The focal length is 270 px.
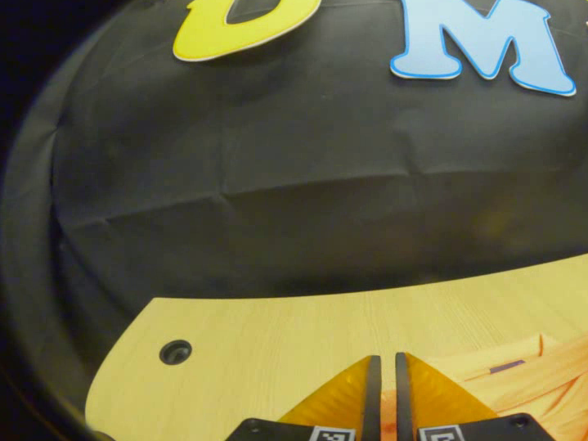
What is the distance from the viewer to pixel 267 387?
0.752 ft

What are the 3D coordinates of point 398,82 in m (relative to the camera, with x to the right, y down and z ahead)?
(0.141, -0.252, 0.337)

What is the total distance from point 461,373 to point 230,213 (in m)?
0.42

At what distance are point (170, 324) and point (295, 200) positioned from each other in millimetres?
313

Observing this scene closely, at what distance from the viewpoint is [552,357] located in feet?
0.42

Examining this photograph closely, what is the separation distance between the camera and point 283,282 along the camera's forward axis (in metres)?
0.46

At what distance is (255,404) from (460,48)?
1.997 feet

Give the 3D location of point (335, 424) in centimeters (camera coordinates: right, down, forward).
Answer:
(0.6, 8.1, 6.6)

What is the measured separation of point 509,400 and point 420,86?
0.47m

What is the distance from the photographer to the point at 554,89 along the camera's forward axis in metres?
0.22

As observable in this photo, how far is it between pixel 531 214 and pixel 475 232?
120mm

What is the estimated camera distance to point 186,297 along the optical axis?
526mm

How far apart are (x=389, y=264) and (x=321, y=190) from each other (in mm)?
178

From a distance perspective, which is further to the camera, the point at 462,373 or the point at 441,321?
the point at 441,321

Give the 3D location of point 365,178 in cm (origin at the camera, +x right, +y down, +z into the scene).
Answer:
(10.4, -7.3, 38.1)

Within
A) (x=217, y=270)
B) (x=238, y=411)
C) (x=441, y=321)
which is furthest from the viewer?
(x=217, y=270)

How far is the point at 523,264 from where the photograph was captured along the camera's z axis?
336 millimetres

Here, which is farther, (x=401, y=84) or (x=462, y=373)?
(x=401, y=84)

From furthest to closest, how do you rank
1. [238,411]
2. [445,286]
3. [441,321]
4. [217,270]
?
[217,270], [445,286], [441,321], [238,411]

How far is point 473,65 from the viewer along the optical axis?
0.895 feet

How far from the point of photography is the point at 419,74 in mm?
315

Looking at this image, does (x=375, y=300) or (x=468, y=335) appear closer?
(x=468, y=335)

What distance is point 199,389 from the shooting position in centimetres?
23.4
